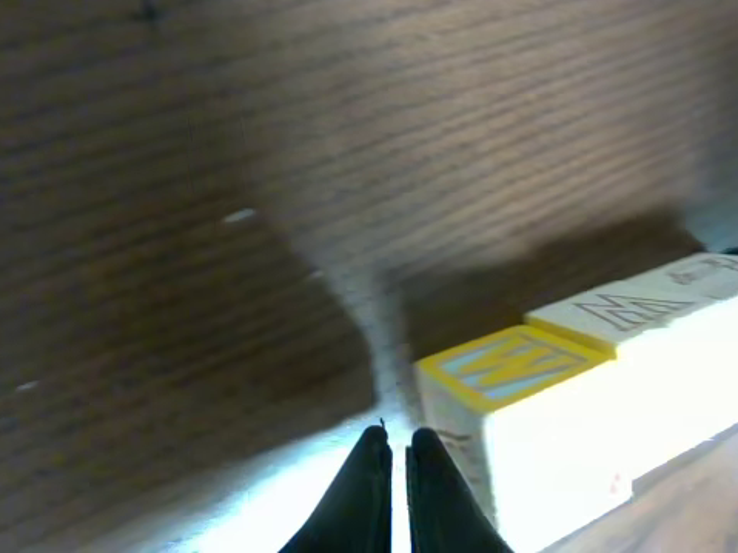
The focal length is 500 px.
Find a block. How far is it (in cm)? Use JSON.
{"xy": [516, 385], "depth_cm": 9.0}
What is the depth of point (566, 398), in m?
0.089
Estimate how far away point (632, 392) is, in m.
0.095
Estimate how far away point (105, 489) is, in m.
0.088
